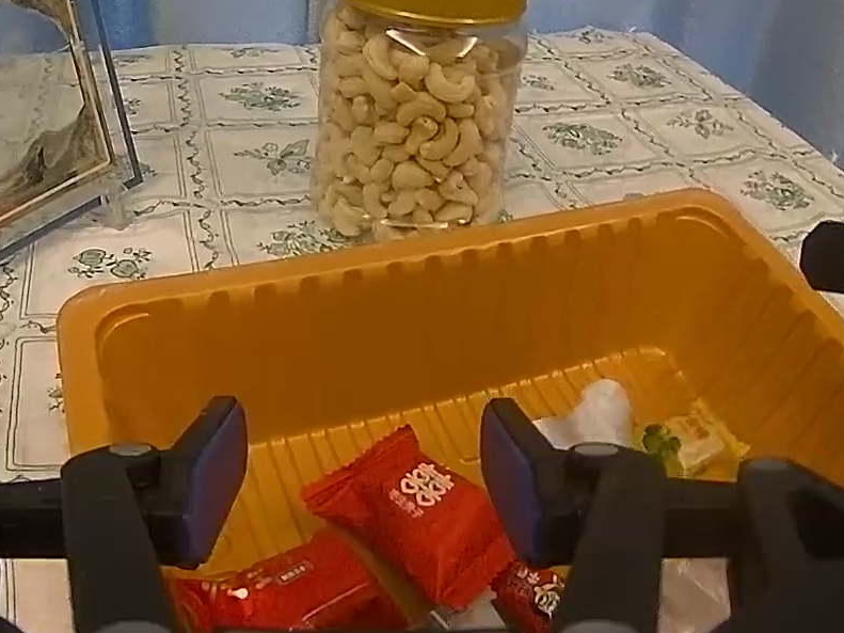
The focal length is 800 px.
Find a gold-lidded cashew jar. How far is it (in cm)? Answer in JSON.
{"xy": [426, 38], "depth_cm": 34.3}
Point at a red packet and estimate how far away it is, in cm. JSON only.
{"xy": [408, 506], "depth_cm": 23.8}
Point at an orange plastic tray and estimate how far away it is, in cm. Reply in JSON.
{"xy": [663, 294], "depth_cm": 32.7}
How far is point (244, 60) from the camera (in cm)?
58.5
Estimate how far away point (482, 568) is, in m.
0.225
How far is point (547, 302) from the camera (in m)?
0.307
